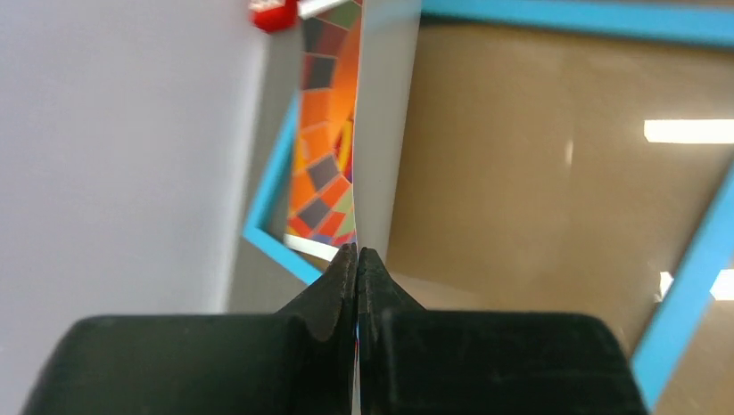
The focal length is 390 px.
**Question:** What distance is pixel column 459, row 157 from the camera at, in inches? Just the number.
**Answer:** 15.0

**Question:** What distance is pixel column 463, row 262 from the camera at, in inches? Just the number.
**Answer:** 14.3

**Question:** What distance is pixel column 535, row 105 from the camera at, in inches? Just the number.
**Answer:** 13.7

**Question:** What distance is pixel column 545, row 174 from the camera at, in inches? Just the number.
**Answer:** 13.2

